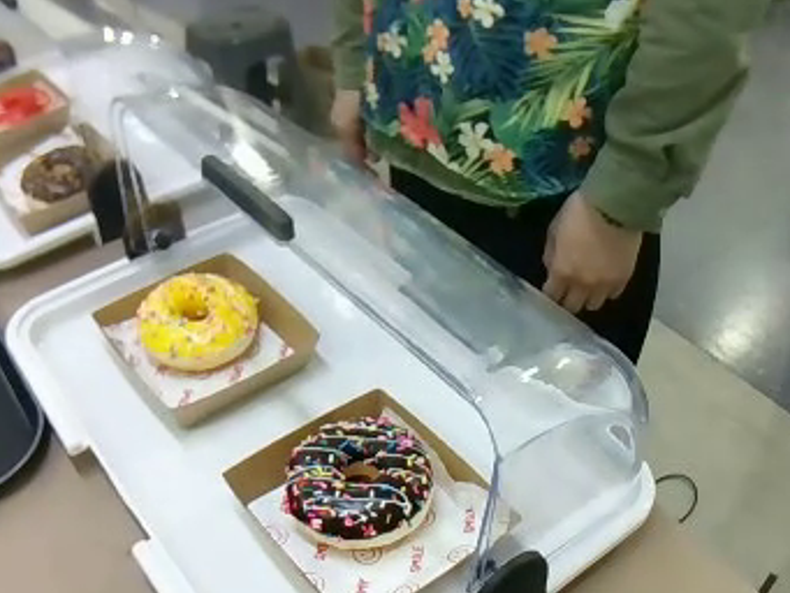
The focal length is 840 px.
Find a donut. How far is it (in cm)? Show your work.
Pixel: (357, 492)
Edges: (286, 482), (432, 482)
Size in the image = 432 − 286 = 146 px
Real size ≈ 9.0 cm
Depth = focal length × real size / size in the image = 840 × 9.0 / 146 = 51.8 cm
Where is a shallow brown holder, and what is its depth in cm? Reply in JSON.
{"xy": [279, 313], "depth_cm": 64.1}
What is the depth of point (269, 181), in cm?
49.9
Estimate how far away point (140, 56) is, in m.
0.673
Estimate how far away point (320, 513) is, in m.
0.504
